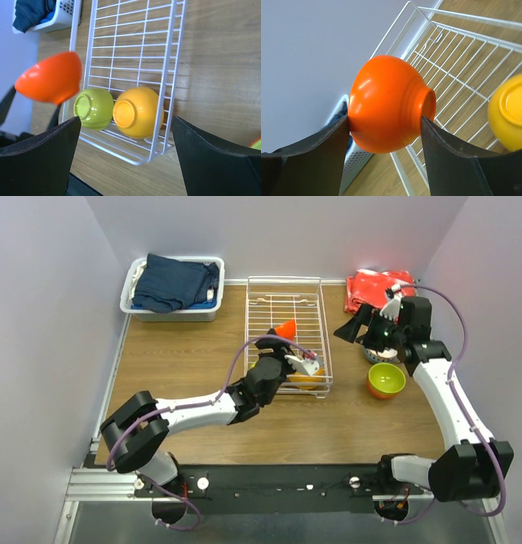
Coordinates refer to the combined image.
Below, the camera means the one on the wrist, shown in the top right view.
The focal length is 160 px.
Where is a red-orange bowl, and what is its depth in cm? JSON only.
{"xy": [387, 104], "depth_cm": 13.4}
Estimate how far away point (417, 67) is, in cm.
49.2
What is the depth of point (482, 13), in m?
0.374
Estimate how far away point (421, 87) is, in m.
0.152
